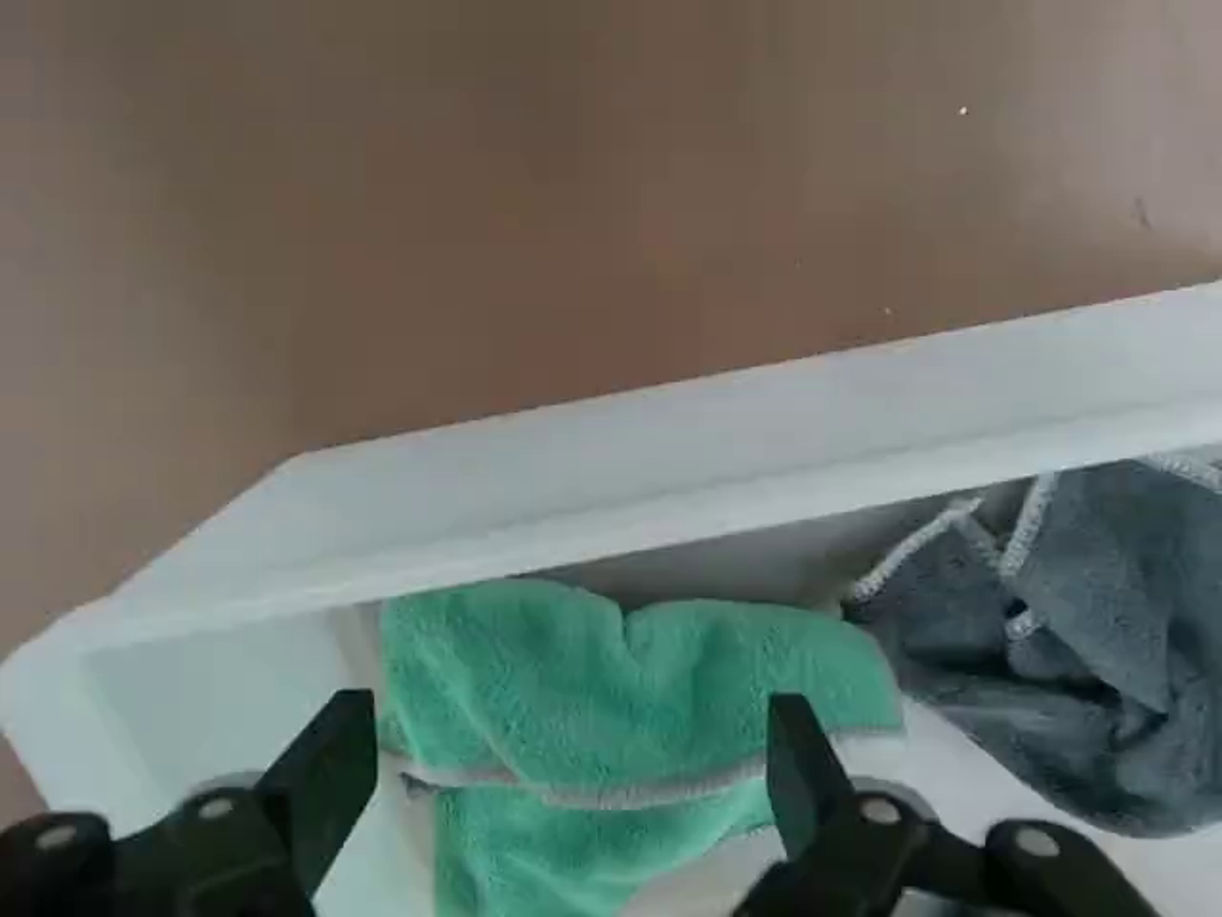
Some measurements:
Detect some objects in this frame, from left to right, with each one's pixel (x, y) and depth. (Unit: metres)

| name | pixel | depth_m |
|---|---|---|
| green towel | [579, 751] | 0.187 |
| white plastic bin | [787, 480] | 0.123 |
| gray towel | [1079, 646] | 0.223 |

